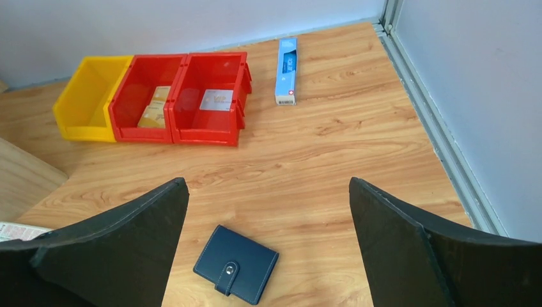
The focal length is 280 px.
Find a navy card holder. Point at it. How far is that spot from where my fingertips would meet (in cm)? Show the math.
Where the fingertips would meet: pixel (257, 185), depth ≈ 14.9 cm
Navy card holder: pixel (236, 262), depth ≈ 38.7 cm
Forward = object depth - fingertip depth = 38.7 - 14.9 = 23.8 cm
Right of the fingertips ≈ -3.9 cm
Down from the fingertips ≈ 13.8 cm
Straight-line distance = √(forward² + right² + down²) = √(23.8² + (-3.9)² + 13.8²) = 27.8 cm
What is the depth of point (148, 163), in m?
0.52
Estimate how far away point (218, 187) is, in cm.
47.2
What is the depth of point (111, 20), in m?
0.58
